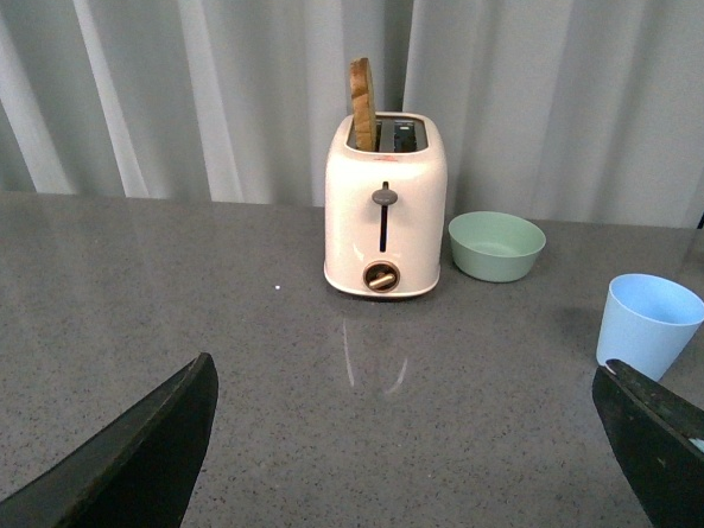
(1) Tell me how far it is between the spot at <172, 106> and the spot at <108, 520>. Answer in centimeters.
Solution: 75.5 centimeters
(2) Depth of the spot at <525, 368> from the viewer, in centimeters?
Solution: Looks like 45.1 centimeters.
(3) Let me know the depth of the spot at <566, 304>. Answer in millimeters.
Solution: 544 millimeters or so.
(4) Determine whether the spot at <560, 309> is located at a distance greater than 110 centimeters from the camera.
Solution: No.
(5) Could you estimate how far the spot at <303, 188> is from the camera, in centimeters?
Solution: The camera is 77.9 centimeters from the spot at <303, 188>.
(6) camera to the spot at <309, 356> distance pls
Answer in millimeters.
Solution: Close to 466 millimeters.
